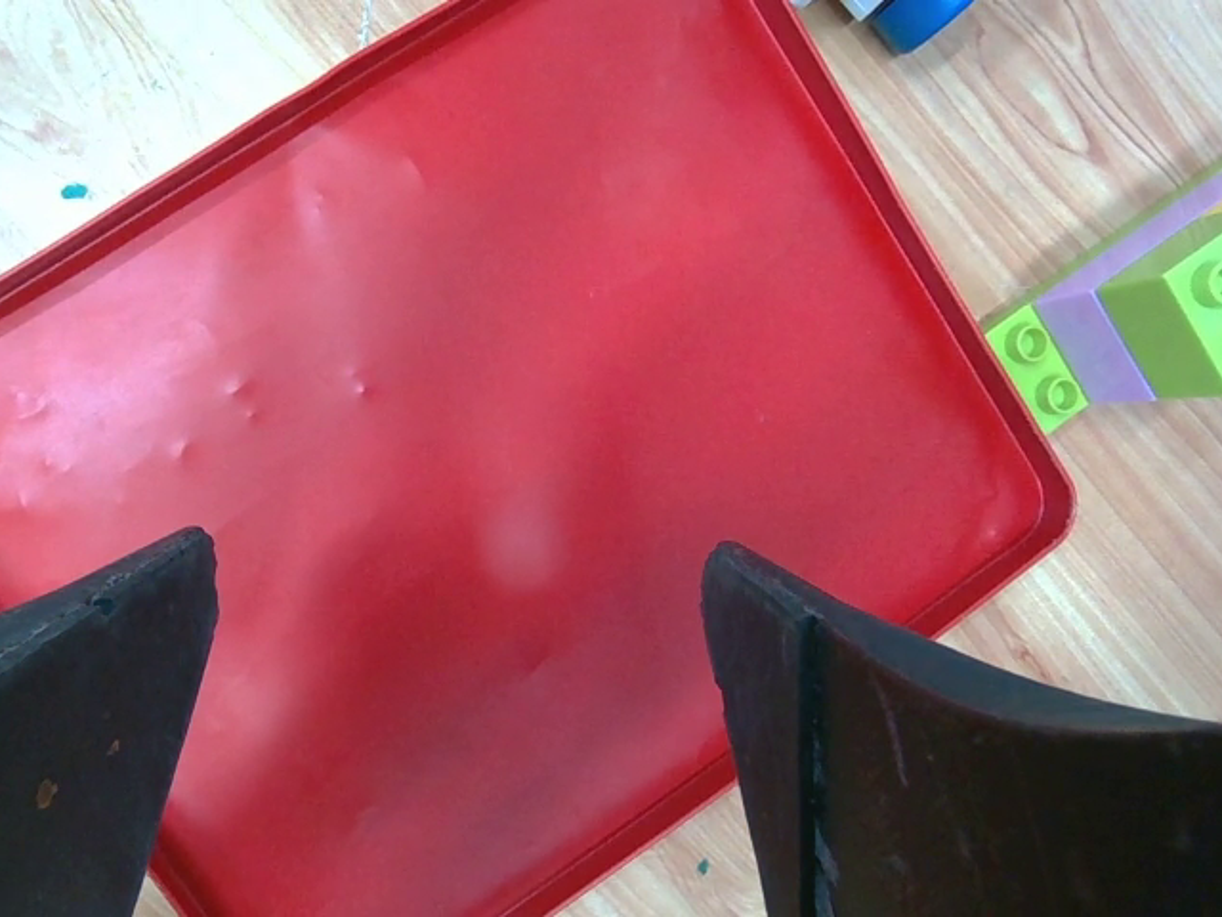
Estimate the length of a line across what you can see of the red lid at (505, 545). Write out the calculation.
Real size ≈ 20.4 cm
Endpoints: (248, 127), (675, 821)
Size in pixels = √((675 − 248)² + (821 − 127)²) = 815 px
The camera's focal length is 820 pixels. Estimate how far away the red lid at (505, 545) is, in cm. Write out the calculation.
Depth = focal length × real size / size in pixels = 820 × 20.4 / 815 = 20.5 cm
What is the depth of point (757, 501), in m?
0.21
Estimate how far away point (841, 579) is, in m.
0.22
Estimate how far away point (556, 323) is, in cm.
20.8
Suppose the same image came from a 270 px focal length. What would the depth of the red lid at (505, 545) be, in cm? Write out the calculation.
Depth = focal length × real size / size in pixels = 270 × 20.4 / 815 = 6.8 cm
